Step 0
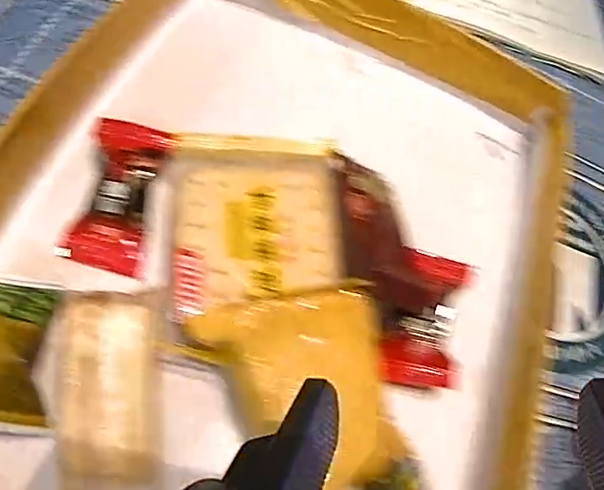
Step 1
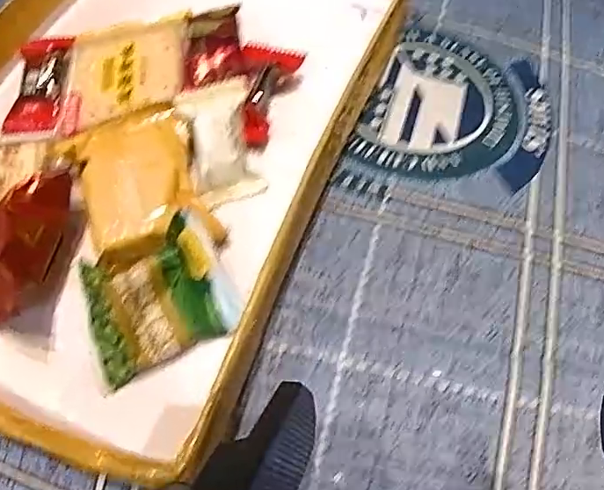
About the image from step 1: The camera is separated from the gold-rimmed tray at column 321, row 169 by 0.227 m.
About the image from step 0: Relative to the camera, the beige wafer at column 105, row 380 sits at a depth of 0.184 m.
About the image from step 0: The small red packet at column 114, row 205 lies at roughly 0.212 m from the camera.
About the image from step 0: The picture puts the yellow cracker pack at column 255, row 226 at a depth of 0.213 m.
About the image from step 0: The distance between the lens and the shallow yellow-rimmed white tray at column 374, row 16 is 0.277 m.
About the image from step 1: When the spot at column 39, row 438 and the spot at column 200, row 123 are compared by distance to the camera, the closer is the spot at column 39, row 438.
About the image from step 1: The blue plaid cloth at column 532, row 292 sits 0.224 m from the camera.
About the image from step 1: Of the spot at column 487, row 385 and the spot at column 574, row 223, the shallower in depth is the spot at column 487, row 385.
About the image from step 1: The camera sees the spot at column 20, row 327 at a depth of 0.220 m.
